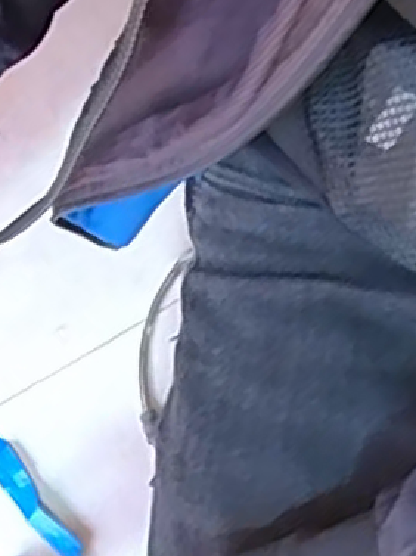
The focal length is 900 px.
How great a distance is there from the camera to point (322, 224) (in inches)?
15.56

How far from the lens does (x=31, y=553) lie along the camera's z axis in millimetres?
757

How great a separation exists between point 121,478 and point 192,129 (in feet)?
1.55

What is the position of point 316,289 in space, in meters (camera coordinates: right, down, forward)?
(0.044, 0.004, 0.384)

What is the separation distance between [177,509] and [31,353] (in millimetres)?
473

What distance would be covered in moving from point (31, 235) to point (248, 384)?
51.8 cm

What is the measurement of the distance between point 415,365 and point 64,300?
1.709ft

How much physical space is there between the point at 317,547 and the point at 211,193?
0.17 metres

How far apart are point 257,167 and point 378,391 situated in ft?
0.38

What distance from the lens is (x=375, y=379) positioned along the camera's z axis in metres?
0.37

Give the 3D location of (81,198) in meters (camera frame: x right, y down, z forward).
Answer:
(-0.070, -0.044, 0.497)

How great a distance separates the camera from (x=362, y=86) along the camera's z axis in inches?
13.35

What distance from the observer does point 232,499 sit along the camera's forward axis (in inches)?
14.56

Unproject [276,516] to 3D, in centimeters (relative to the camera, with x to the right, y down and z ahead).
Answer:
(2.5, 8.9, 36.1)

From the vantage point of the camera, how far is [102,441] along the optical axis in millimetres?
803

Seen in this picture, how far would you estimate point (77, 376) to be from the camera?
0.83 meters

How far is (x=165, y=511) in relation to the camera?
1.282 ft

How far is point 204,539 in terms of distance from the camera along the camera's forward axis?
0.37 m
